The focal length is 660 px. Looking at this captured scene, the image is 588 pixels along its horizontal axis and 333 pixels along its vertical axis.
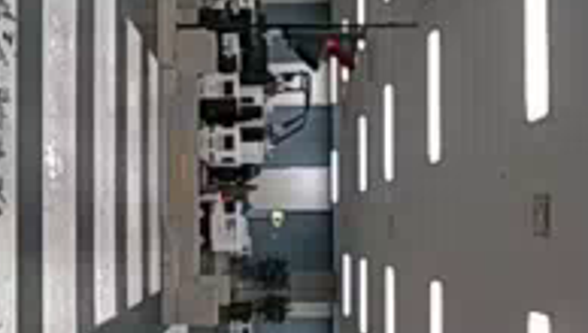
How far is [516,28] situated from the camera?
4657 millimetres

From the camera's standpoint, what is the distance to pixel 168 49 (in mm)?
6501

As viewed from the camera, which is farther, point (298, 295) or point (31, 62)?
point (298, 295)

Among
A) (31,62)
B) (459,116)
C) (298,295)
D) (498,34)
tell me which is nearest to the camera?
(31,62)

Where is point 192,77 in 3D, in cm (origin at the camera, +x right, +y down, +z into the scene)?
(-119.6, -103.0, 765.4)

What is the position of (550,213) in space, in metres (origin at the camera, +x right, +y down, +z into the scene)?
(1.452, 0.283, 4.049)

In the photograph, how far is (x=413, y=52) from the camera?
7.640 meters

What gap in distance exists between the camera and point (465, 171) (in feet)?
18.732

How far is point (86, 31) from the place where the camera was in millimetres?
3817

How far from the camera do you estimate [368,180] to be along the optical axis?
10279 mm

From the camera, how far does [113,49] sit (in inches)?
178.02

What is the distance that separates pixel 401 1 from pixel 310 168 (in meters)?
6.089

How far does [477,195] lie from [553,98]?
1.428 meters

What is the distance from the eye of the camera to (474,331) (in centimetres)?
535.4

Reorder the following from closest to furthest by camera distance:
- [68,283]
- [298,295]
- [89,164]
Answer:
[68,283], [89,164], [298,295]

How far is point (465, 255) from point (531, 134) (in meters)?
1.593

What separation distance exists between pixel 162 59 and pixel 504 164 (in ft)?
11.030

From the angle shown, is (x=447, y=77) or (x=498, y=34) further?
(x=447, y=77)

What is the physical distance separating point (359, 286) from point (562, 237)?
7.626 meters

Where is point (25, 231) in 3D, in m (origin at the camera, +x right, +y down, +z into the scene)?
(-1.178, 0.282, 2.745)

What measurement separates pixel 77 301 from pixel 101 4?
1946mm

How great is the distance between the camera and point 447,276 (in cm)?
611.3

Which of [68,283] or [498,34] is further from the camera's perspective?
[498,34]
